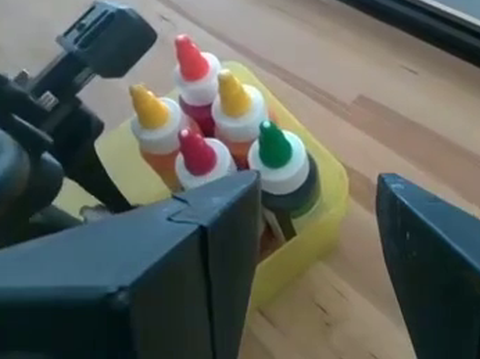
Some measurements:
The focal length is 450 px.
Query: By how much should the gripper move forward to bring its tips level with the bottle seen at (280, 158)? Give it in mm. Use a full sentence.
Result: In the pointing direction, the distance still to close between the jaws and the bottle seen at (280, 158) is 96mm.
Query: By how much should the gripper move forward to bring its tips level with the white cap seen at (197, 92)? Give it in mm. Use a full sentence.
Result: In the pointing direction, the distance still to close between the jaws and the white cap seen at (197, 92) is 134mm.
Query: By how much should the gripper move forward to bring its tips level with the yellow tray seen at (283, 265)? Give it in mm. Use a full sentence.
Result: In the pointing direction, the distance still to close between the jaws and the yellow tray seen at (283, 265) is 109mm.
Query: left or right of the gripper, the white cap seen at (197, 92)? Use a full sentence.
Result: Horizontally, the white cap seen at (197, 92) is offset from the gripper to the left.
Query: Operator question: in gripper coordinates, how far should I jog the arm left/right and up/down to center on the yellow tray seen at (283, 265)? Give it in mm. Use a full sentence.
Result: The in-plane displacement from the gripper axis to the yellow tray seen at (283, 265) amounts to 10mm to the left and 111mm down.
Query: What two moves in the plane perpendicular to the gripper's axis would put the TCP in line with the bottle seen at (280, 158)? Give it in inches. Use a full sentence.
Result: The in-plane displacement from the gripper axis to the bottle seen at (280, 158) amounts to 0.4in to the left and 1.5in down.
